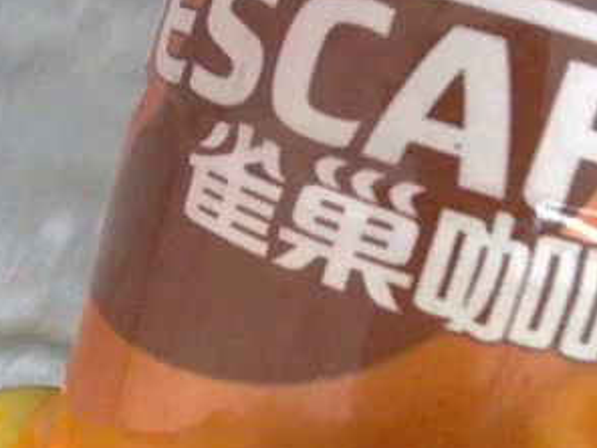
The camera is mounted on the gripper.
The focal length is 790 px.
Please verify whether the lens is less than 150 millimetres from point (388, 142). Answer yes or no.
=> yes
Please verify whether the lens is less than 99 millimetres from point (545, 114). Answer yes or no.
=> yes
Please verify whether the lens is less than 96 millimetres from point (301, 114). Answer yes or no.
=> yes
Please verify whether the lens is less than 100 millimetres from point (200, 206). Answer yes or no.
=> yes
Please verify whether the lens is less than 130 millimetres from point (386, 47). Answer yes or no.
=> yes
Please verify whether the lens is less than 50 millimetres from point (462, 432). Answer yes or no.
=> no
